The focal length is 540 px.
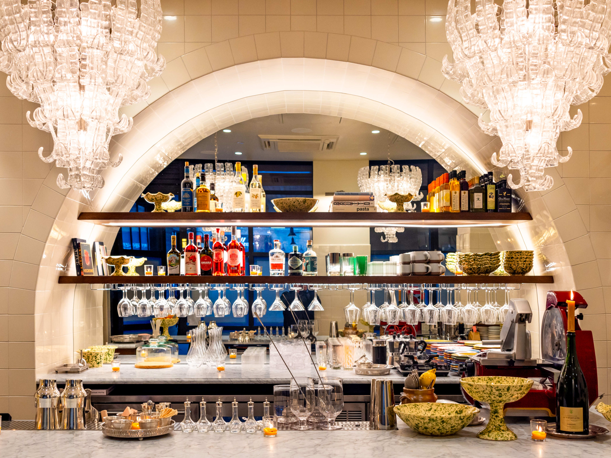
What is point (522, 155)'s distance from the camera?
7.73 feet

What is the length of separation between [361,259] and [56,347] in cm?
238

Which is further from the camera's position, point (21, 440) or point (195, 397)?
point (195, 397)

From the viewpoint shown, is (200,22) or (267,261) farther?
(267,261)

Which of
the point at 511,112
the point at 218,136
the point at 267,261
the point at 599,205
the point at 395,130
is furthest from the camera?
the point at 267,261

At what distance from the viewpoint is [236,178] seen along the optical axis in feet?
14.1

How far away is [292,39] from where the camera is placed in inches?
145

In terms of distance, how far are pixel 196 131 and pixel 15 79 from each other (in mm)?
2091

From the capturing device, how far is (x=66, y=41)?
7.50 feet

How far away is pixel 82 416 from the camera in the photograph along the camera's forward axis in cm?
253

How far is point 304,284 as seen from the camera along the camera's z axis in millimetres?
4125

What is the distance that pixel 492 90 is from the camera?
233 centimetres

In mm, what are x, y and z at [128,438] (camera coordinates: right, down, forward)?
(-729, 866, 2238)

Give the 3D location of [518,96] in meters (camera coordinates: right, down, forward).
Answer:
(0.90, -0.56, 2.28)

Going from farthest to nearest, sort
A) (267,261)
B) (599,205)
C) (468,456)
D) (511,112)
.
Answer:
(267,261), (599,205), (511,112), (468,456)

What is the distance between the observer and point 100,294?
4.90m

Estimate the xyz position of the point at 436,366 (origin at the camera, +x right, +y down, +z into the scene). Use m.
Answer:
(0.96, 1.01, 3.98)

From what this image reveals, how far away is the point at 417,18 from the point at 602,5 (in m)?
1.67

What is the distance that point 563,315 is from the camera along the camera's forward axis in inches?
110

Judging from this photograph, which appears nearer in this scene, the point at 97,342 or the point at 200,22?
the point at 200,22

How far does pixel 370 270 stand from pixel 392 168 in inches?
102

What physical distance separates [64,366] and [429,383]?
2830mm

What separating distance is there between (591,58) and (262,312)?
2.89 metres
